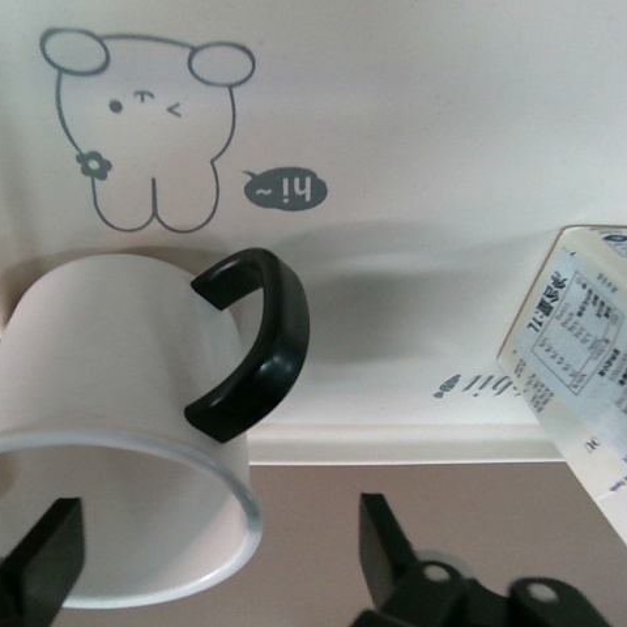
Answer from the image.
Across and up/down, how far is the cup seen at 94,431 from where the TCP is pointing?
Answer:
26 mm left, then 41 mm up.
For alignment with the tray seen at 461,118, how should the TCP move across and up or down in its own frame?
Answer:
75 mm right, then 126 mm up.
How far must the jaws travel forward to reach the level of the tray seen at 461,118?
Answer:
6 mm.
